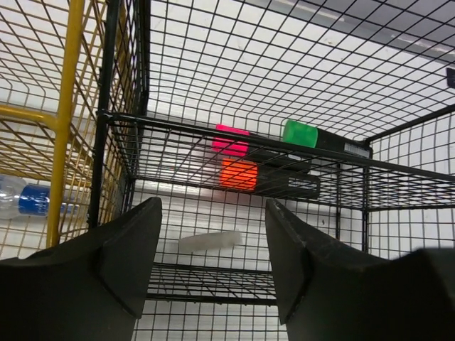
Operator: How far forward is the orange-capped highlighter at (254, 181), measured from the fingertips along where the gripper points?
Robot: 7.8 centimeters
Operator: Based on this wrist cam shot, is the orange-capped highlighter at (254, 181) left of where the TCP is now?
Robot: no
